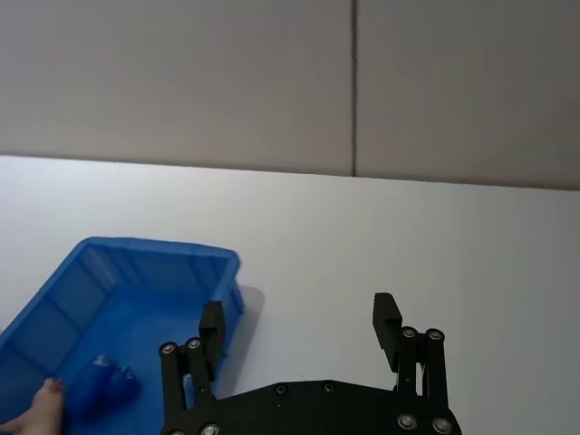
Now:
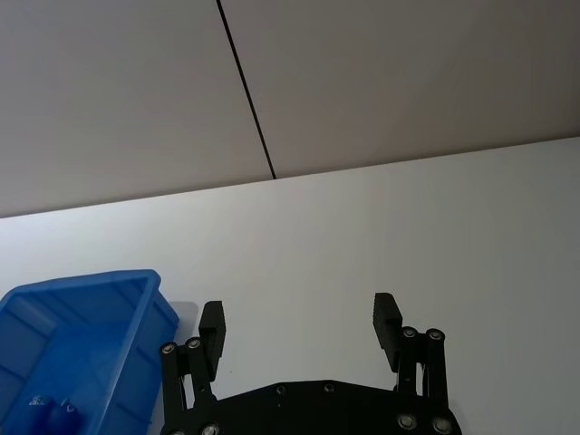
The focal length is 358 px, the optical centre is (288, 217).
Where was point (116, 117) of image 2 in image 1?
[209, 81]
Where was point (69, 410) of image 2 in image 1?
[129, 377]
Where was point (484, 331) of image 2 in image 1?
out of view
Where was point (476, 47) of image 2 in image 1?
out of view
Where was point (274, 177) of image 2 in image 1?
[354, 174]
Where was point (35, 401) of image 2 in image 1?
[100, 361]
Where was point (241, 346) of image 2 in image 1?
[309, 350]
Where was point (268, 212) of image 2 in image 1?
[346, 212]
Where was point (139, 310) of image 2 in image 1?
[218, 292]
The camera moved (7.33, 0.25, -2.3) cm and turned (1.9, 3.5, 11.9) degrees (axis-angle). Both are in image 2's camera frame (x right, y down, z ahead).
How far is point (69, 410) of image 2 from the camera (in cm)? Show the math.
In image 1: (129, 377)
Lens distortion: small
Without the rotation = (129, 377) rotated by (-1.9, -3.5, -11.9) degrees = (139, 429)
Shift in x = 139 - 69 = 70 px
Pixels from centre = 139 - 288 = -149 px
Depth = (focal length * move right - pixels from centre * move ahead) / shift = (358 * 7.33 - (-149) * (-2.3)) / 70 = (2624.14 - 342.7) / 70 = 2281.44 / 70 = 32.6 cm
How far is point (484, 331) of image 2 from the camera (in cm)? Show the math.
In image 1: out of view, so can't triangulate
Depth by eye ≈ 31.5 cm
